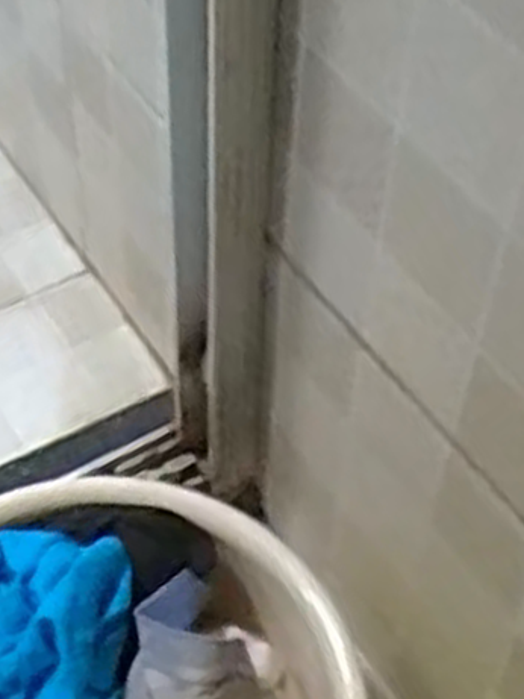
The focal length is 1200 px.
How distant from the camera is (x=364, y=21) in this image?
541 mm

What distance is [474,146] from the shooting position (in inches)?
20.28

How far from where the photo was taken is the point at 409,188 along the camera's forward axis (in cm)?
56.7

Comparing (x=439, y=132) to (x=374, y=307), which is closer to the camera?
(x=439, y=132)

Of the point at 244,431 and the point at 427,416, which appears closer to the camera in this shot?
the point at 427,416

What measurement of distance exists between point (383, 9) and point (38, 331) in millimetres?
565

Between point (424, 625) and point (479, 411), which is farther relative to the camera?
point (424, 625)

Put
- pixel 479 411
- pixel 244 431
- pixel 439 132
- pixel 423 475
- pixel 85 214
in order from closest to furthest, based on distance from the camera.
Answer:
pixel 439 132, pixel 479 411, pixel 423 475, pixel 244 431, pixel 85 214

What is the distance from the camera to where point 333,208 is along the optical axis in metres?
0.637

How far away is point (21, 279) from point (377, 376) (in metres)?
0.455

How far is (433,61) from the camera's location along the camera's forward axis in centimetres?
51.3

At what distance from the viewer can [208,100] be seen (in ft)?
2.169

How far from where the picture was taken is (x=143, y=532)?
77.3 cm

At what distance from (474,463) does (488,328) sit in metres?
0.081

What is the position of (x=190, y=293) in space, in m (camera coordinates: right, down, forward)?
(-0.048, -0.037, 0.801)

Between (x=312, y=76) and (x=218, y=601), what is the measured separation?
1.323 feet

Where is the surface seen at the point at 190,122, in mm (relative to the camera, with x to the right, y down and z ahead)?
(-42, -130, 693)

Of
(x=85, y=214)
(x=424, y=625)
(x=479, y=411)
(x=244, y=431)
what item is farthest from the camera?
(x=85, y=214)

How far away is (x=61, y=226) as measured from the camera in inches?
43.53

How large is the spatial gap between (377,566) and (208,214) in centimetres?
24.4

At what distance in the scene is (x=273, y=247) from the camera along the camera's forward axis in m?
0.716

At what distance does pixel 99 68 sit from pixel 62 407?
0.284 m

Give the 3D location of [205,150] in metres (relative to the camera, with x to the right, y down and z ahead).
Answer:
(-0.033, -0.114, 0.693)
